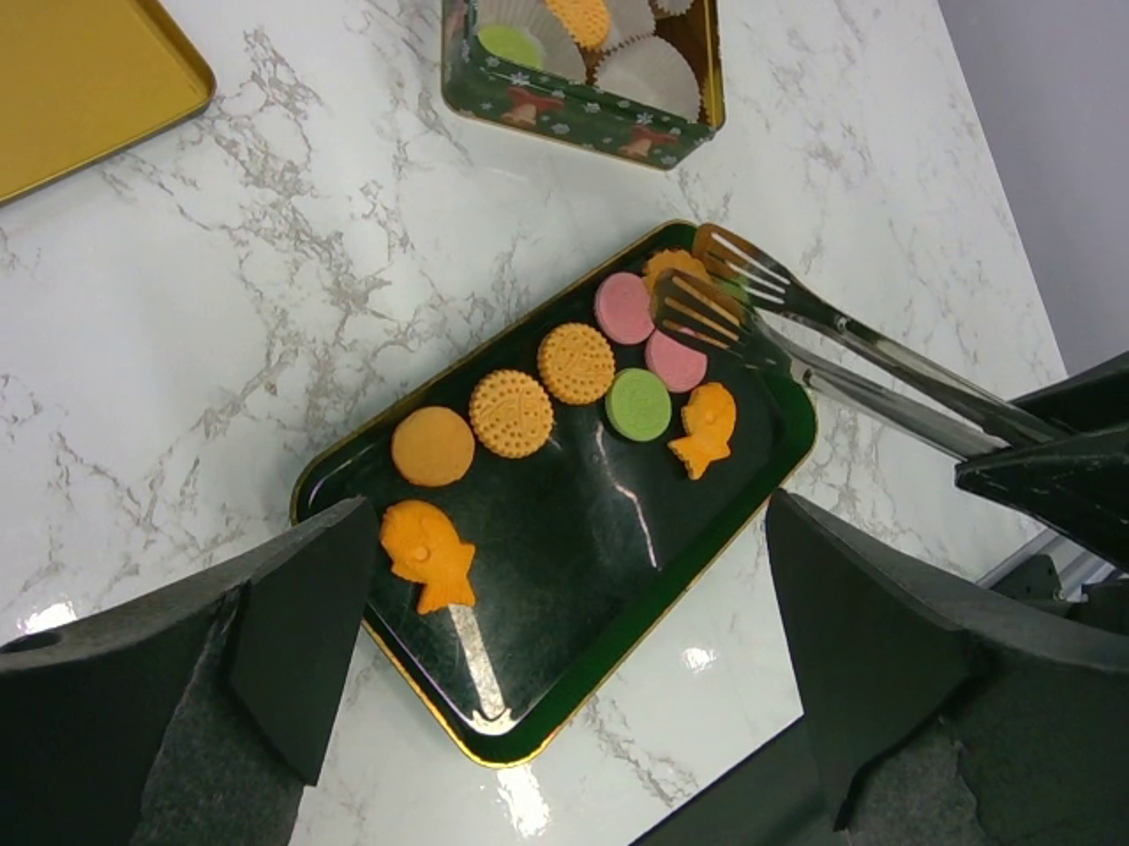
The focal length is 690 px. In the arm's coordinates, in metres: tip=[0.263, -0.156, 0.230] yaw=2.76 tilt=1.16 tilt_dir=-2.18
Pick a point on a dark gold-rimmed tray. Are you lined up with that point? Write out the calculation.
Dark gold-rimmed tray: pixel (593, 529)
Spot straight below the gripper: (368, 555)
Gap right in the picture ≈ 0.126 m
Gap up in the picture ≈ 0.017 m
Picture right, in the arm's axes = (cos(yaw), sin(yaw)) = (cos(2.76), sin(2.76)) = (-0.928, 0.372)
Picture up, in the arm's axes = (-sin(yaw), cos(yaw)) = (-0.372, -0.928)
Move = gap right · picture right + gap up · picture up = 0.126 · (-0.928, 0.372) + 0.017 · (-0.372, -0.928) = (-0.123, 0.031) m
New position = tip + move = (0.263, -0.156) + (-0.123, 0.031) = (0.140, -0.125) m
Distance to move = √((-0.123)² + 0.031²) = 0.127 m
Lined up (within 0.02 m)? 0.127 ≥ 0.02, so no
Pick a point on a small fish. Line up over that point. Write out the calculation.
Small fish: pixel (711, 409)
Spot straight below the gripper: (368, 555)
Gap right in the picture ≈ 0.202 m
Gap up in the picture ≈ 0.093 m
Picture right, in the arm's axes = (cos(yaw), sin(yaw)) = (cos(2.76), sin(2.76)) = (-0.928, 0.372)
Picture up, in the arm's axes = (-sin(yaw), cos(yaw)) = (-0.372, -0.928)
Move = gap right · picture right + gap up · picture up = 0.202 · (-0.928, 0.372) + 0.093 · (-0.372, -0.928) = (-0.222, -0.011) m
New position = tip + move = (0.263, -0.156) + (-0.222, -0.011) = (0.041, -0.167) m
Distance to move = √((-0.222)² + (-0.011)²) = 0.222 m
Lined up to begin with (within 0.02 m)? 0.222 ≥ 0.02, so no
